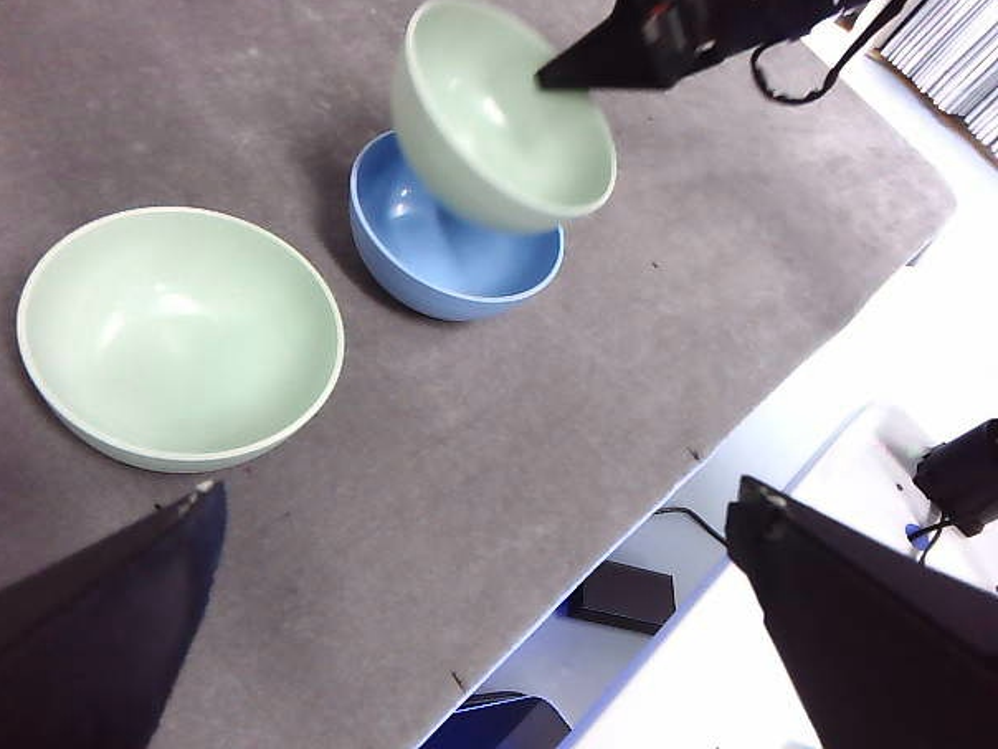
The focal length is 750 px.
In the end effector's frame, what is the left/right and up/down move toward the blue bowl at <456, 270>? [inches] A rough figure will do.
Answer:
It's 1in to the left and 2in down.
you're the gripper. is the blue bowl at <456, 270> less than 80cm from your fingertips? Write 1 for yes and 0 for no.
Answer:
1
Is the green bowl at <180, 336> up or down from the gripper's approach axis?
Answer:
It's down in the gripper's frame.
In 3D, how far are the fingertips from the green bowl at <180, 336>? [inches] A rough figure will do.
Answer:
Something like 12in.
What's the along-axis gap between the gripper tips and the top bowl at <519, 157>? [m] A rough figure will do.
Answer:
Estimated 0.37m.
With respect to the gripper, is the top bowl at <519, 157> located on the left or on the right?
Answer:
Looks like right.
